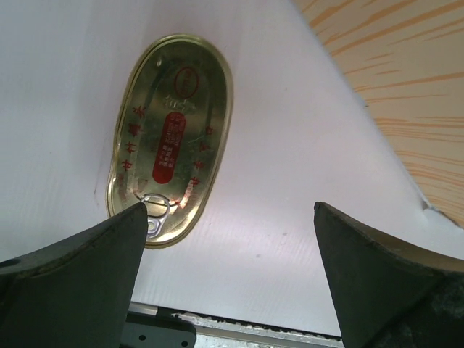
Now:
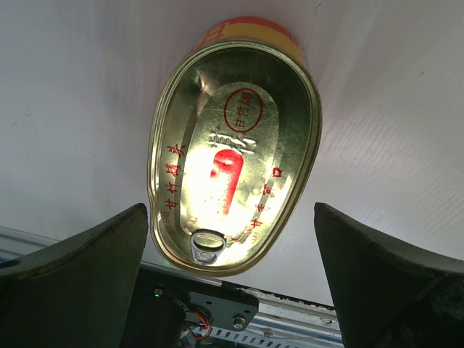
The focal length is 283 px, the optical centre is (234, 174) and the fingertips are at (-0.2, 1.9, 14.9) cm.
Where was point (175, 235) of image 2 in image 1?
[126, 201]
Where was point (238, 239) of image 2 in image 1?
[180, 202]
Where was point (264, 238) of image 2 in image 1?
[199, 201]
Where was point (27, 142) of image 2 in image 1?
out of view
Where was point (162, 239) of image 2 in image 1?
[113, 206]
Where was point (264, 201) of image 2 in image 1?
[201, 158]
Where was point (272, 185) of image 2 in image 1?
[206, 142]
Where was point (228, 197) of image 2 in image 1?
[174, 154]
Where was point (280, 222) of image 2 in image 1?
[209, 183]
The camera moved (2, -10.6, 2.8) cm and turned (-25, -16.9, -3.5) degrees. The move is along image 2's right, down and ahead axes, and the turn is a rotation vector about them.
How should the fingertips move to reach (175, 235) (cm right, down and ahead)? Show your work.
Same point in image 1: (126, 201)
Lens distortion: small
Without the rotation = (126, 201) rotated by (25, 16.9, 3.5) degrees = (214, 71)
Disparity in y = 71 - 235 = -164 px
Pixels from centre = 71 - 174 = -103 px
Depth = (focal length * move down - pixels from centre * move ahead) / disparity = (283 * (-10.6) - (-103) * 2.8) / (-164) = (-2999.8 - (-288.4)) / (-164) = -2711.4 / (-164) = 16.5 cm
Right of the camera = (x - centre x) * depth / focal length = (175 - 234) * 16.5 / 283 = -3.4 cm
Down from the camera = (y - centre y) * depth / focal length = (235 - 174) * 16.5 / 283 = 3.6 cm
Offset = (right, down, depth) - fingertips = (-3.4, 3.6, 16.5) - (-0.2, 1.9, 14.9) = (-3.2, 1.7, 1.6) cm
Would the fingertips close on that exact spot? no
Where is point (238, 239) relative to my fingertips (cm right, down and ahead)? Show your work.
Same point in image 1: (180, 202)
Lens distortion: small
Without the rotation = (180, 202) rotated by (25, 16.9, 3.5) degrees = (267, 73)
Disparity in y = 73 - 239 = -166 px
Pixels from centre = 73 - 174 = -101 px
Depth = (focal length * move down - pixels from centre * move ahead) / disparity = (283 * (-10.6) - (-101) * 2.8) / (-166) = (-2999.8 - (-282.8)) / (-166) = -2717 / (-166) = 16.4 cm
Right of the camera = (x - centre x) * depth / focal length = (238 - 234) * 16.4 / 283 = 0.2 cm
Down from the camera = (y - centre y) * depth / focal length = (239 - 174) * 16.4 / 283 = 3.8 cm
Offset = (right, down, depth) - fingertips = (0.2, 3.8, 16.4) - (-0.2, 1.9, 14.9) = (0.4, 1.9, 1.5) cm
Would the fingertips close on that exact spot? no
